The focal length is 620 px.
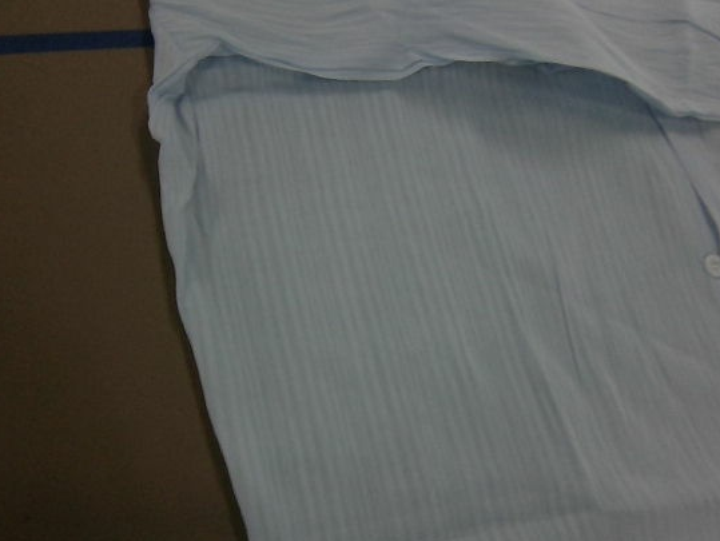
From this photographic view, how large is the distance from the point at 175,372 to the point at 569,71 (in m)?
0.27

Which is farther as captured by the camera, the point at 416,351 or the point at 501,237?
the point at 501,237

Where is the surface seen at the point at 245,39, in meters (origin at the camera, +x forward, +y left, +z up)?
(0.307, 0.056, 0.113)

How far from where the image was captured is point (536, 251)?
1.021 ft

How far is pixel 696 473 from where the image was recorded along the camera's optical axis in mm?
292

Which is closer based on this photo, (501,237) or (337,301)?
(337,301)

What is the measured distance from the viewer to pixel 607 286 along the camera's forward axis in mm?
315

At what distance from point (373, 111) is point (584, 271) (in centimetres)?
13.3

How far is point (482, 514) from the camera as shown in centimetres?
26.2

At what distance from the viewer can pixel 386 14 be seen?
33.6cm

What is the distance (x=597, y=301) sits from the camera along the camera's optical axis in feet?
1.02

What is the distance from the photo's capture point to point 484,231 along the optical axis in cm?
30.7

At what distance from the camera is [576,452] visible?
28.2cm

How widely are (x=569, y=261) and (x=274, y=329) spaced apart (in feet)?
0.50

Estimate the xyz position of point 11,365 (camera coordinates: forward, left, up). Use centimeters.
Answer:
(23.7, 13.5, -3.7)

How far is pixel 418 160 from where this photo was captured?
311mm

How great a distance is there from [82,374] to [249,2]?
0.20 meters

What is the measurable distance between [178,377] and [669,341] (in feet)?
0.78

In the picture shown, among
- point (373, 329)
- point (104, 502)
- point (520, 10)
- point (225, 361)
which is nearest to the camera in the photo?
point (104, 502)

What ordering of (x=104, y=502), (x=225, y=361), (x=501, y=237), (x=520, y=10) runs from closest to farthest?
(x=104, y=502)
(x=225, y=361)
(x=501, y=237)
(x=520, y=10)

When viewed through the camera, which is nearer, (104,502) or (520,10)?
(104,502)

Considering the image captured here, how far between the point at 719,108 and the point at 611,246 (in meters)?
0.13

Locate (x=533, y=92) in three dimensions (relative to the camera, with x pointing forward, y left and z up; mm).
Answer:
(343, -94, 96)
